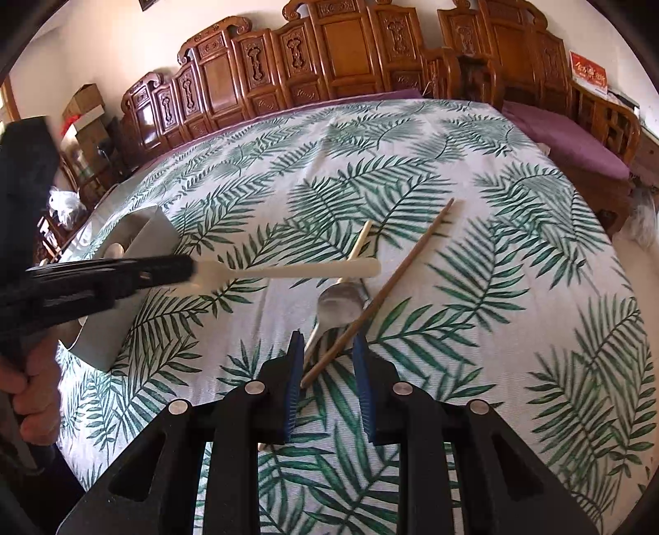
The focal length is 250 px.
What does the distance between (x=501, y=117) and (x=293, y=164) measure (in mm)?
430

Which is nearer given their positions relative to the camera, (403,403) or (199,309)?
(403,403)

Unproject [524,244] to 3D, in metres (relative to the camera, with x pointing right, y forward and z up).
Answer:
(0.168, 0.167, 0.028)

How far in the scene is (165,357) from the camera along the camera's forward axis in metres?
0.179

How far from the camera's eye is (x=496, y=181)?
22.3 centimetres

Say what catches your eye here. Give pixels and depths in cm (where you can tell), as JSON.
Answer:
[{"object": "brown chopstick", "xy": [396, 280], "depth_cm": 17.7}, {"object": "purple cushion", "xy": [577, 140]}, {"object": "metal spoon", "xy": [340, 307], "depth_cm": 15.5}, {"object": "pale chopstick", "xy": [358, 243], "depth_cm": 20.3}]

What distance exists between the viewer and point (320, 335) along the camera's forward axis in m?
0.165

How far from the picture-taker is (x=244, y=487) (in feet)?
0.134

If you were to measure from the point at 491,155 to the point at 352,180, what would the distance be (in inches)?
7.76

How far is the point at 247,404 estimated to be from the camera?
0.070 metres

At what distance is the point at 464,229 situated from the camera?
192mm

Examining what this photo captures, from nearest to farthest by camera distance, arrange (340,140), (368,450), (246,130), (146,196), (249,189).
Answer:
1. (368,450)
2. (249,189)
3. (340,140)
4. (146,196)
5. (246,130)

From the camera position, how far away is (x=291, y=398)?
0.261ft

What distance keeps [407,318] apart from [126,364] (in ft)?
0.860

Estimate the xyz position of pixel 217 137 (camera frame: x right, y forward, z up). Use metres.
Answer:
(-0.315, 0.591, 0.398)

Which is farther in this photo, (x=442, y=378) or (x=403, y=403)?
(x=442, y=378)

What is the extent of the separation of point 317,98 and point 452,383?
126.9cm

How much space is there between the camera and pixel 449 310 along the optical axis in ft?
0.502
